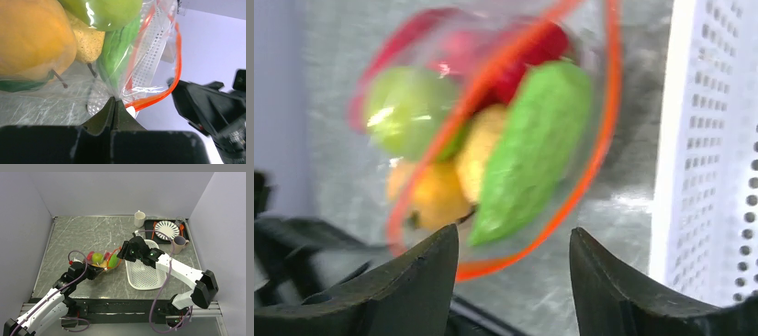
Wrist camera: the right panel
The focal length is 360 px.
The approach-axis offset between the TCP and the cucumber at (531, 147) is 0.07 metres.
